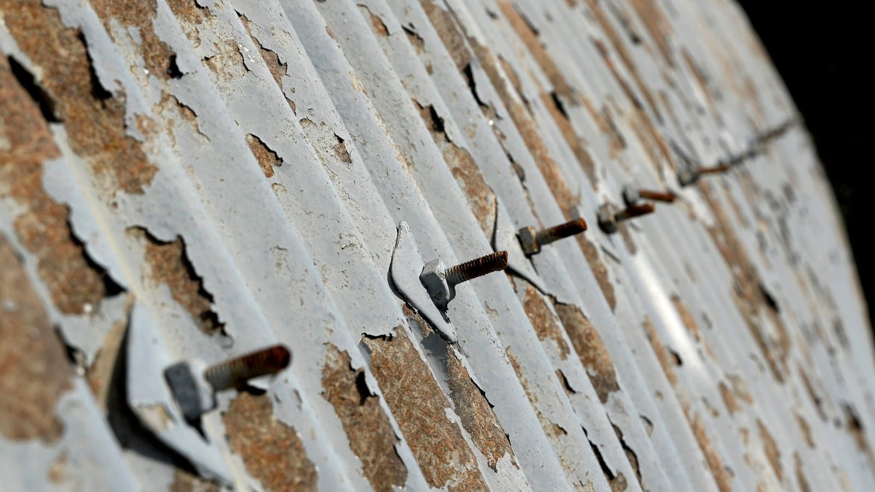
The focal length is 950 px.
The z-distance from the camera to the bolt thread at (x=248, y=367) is 28.0 centimetres.
